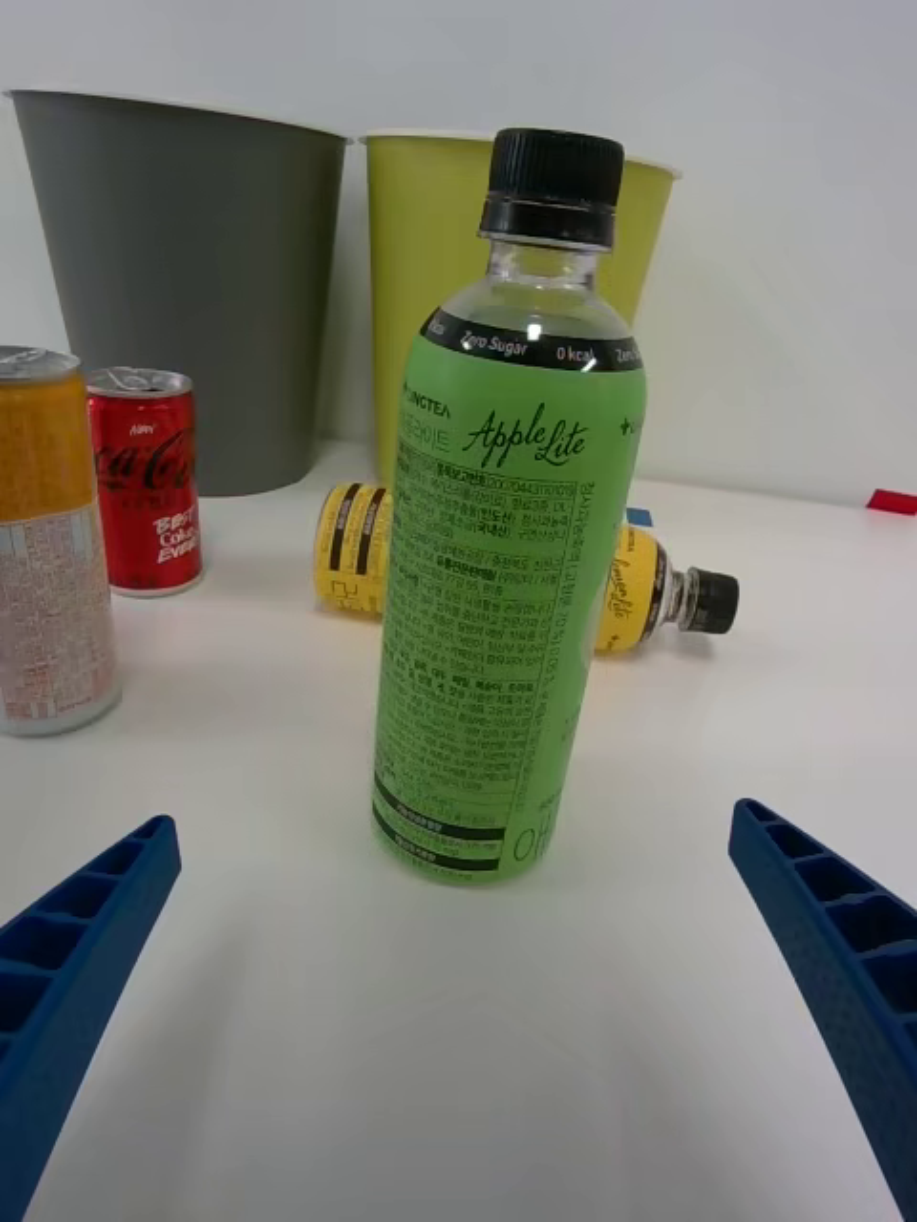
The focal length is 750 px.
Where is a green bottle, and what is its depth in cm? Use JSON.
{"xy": [509, 556], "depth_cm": 18.1}
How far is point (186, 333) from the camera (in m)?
0.455
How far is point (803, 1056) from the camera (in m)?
0.200
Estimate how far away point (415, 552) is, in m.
0.192
